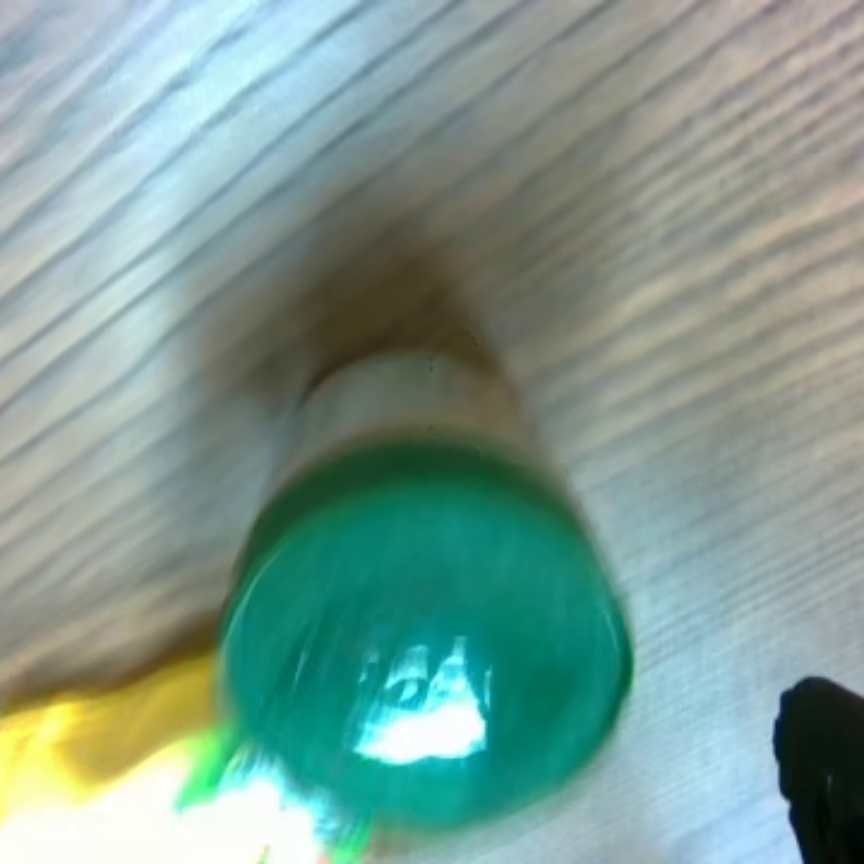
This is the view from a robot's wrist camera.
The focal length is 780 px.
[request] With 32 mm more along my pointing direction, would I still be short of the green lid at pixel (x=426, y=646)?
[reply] nope
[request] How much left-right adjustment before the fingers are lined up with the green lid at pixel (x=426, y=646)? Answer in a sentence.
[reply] Taken left-right from the claw, the green lid at pixel (x=426, y=646) is located 3 mm to the right.
